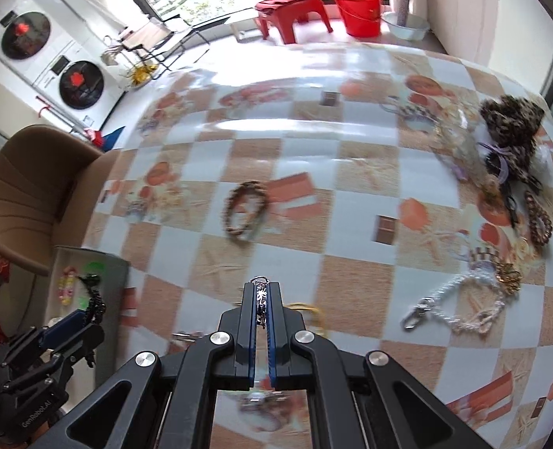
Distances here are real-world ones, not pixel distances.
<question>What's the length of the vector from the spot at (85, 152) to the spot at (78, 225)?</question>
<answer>roughly 0.282 m</answer>
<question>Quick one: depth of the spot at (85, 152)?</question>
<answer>roughly 0.624 m</answer>
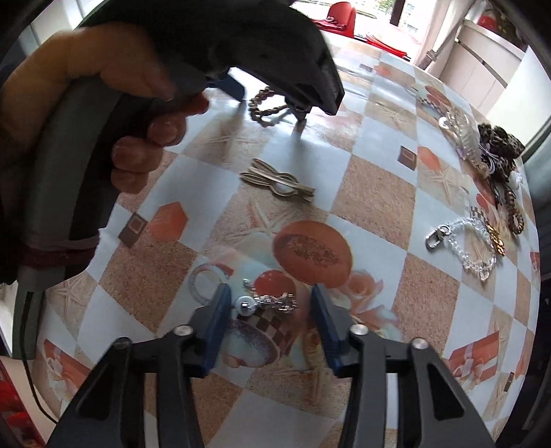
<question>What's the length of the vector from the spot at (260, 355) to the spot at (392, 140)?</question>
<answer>roughly 0.214 m</answer>
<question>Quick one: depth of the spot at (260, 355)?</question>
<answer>roughly 0.108 m</answer>
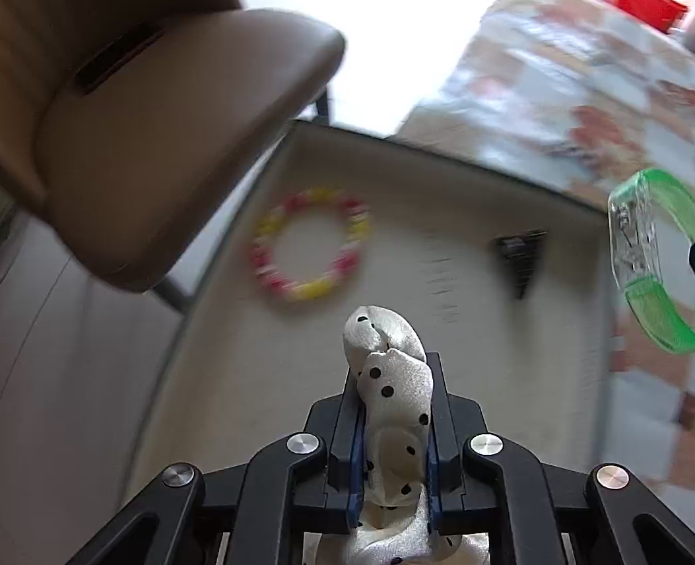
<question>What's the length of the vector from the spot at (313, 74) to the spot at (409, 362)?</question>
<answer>roughly 0.504 m</answer>
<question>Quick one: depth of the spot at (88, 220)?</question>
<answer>roughly 0.399 m</answer>
